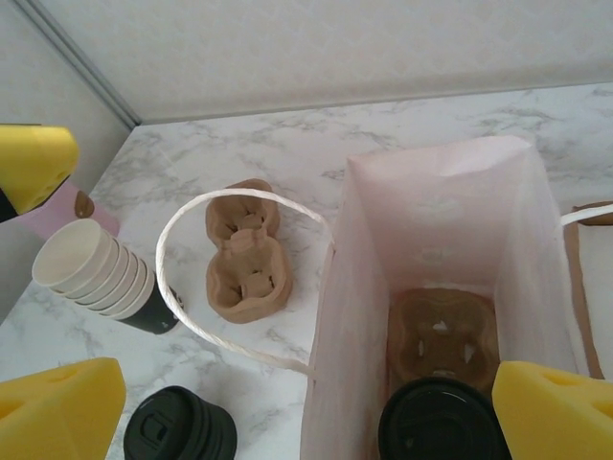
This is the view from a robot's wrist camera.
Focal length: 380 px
Using a depth slice that isolates whichever of the brown carrier at (442, 331) and the takeout coffee at (440, 424) is nearer, would the slice contain the takeout coffee at (440, 424)? -> Yes
By the rule that equal-sized things look smaller with distance, which of two equal-sized objects at these positions would seem largest, the takeout coffee at (440, 424) or the brown carrier at (442, 331)? -> The takeout coffee
Viewed upside down, would the takeout coffee at (440, 424) look higher in the photo than the brown carrier at (442, 331)? -> Yes
